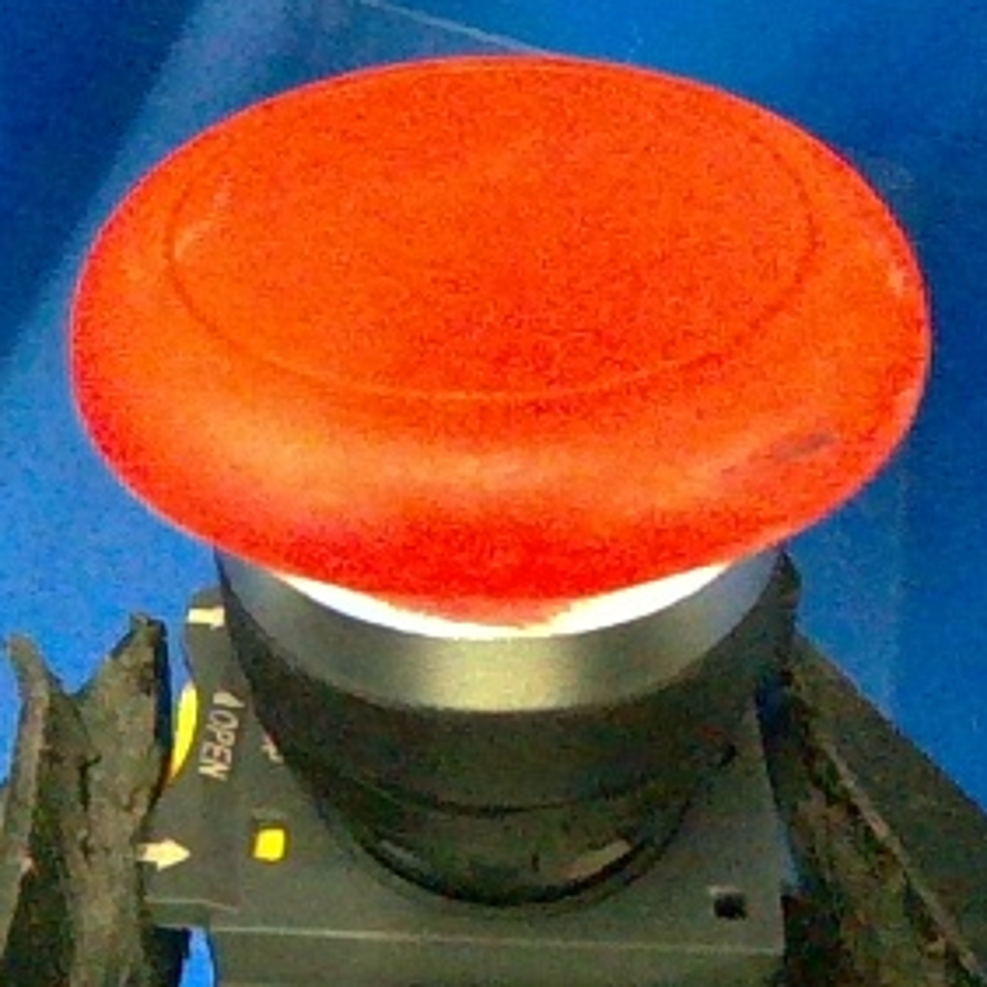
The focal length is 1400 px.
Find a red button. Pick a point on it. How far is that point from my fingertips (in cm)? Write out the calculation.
Where the fingertips would meet: at (464, 673), depth ≈ 10.0 cm
Red button: at (498, 341), depth ≈ 6.3 cm
Ahead = object depth − fingertip depth = 6.3 − 10.0 = -3.7 cm
Right of the fingertips ≈ -0.1 cm
Down from the fingertips ≈ -2.3 cm
Straight-line distance = √(ahead² + right² + down²) = √((-3.7)² + (-0.1)² + (-2.3)²) = 4.4 cm
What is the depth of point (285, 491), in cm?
6.0
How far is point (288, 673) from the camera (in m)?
0.07
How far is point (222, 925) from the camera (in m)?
0.08
